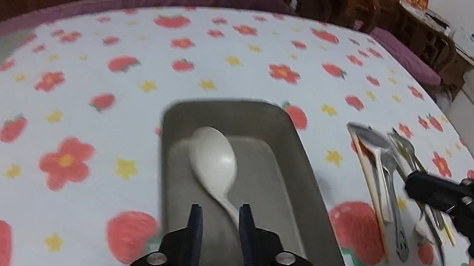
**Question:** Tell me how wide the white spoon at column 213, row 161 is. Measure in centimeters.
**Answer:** about 3.5cm

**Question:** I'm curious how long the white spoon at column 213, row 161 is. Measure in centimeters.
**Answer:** about 10.0cm

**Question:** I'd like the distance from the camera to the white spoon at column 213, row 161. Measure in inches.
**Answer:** about 8.8in

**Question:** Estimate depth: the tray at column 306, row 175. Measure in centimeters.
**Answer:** about 20.1cm

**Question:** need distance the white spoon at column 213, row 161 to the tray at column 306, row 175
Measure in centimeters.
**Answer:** about 8.4cm

